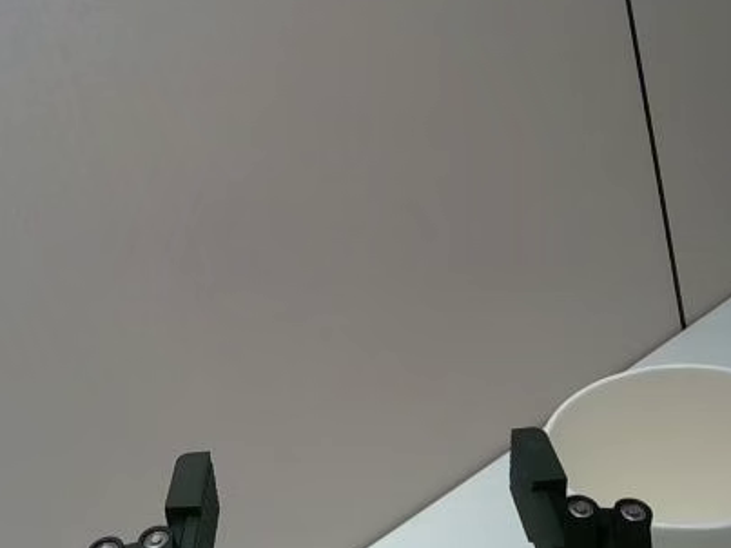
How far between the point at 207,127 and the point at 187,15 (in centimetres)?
5.0

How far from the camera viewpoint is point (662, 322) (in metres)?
0.52

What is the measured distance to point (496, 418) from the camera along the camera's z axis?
44.8 cm

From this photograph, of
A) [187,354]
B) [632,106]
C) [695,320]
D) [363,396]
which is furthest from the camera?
[695,320]

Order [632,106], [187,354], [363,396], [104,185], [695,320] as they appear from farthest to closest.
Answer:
1. [695,320]
2. [632,106]
3. [363,396]
4. [187,354]
5. [104,185]

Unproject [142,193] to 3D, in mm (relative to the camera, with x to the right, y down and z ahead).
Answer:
(-98, -36, 309)

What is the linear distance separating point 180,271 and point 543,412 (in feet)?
0.86

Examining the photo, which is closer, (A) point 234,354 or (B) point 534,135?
(A) point 234,354

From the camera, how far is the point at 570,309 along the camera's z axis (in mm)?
467

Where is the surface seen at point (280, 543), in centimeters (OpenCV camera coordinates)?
(-4.5, 14.0, 38.1)

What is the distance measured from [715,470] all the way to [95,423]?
0.825ft

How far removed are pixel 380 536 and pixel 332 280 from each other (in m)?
0.15

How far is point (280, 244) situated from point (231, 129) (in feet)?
0.20

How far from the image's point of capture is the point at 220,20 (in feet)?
1.02

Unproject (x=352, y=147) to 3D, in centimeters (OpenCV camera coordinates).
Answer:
(-0.7, -6.4, 36.0)

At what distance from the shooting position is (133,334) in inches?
12.55

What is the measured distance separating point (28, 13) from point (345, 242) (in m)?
0.18

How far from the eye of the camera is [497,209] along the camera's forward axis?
1.373 feet

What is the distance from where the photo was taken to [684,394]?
26.9 cm

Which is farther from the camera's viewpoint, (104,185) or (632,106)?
(632,106)

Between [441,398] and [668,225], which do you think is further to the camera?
[668,225]

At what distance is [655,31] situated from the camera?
1.506ft

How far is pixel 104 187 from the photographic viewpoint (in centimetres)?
30.0
